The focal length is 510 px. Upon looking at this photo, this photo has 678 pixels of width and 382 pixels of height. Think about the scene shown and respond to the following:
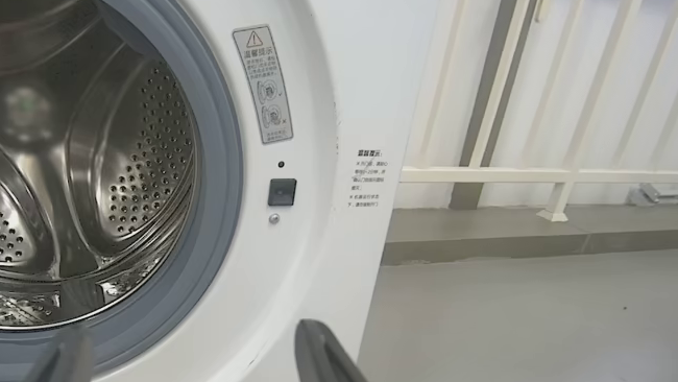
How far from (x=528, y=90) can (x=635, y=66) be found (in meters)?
0.367

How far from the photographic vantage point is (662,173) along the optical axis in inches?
87.92

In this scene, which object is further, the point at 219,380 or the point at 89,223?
the point at 89,223

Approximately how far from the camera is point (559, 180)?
6.466 feet

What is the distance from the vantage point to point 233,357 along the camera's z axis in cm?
44.2

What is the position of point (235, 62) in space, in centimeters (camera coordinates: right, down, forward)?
(-7.3, -9.0, 37.4)

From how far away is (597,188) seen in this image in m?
2.198

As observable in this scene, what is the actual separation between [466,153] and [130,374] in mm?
1652

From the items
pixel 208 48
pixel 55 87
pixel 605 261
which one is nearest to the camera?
pixel 208 48

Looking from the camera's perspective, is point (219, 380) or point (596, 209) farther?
point (596, 209)

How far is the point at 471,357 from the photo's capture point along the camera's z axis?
3.736ft

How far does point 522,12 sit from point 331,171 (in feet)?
5.074

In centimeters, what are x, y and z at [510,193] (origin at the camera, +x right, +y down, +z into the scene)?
(60.8, 2.5, 206.8)

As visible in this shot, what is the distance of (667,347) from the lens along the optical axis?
4.437 ft

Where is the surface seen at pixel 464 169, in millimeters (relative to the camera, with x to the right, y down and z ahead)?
(391, -56, 1808)

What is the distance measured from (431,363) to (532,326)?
372 mm

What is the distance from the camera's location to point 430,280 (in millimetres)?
1499

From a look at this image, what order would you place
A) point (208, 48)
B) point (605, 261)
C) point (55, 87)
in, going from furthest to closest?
point (605, 261)
point (55, 87)
point (208, 48)

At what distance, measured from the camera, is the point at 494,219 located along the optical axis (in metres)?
1.906

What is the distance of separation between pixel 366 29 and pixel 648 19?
1888mm

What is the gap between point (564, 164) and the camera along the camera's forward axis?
77.97 inches

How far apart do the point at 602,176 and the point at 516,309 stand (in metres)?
0.856

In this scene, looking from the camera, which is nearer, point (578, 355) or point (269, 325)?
point (269, 325)
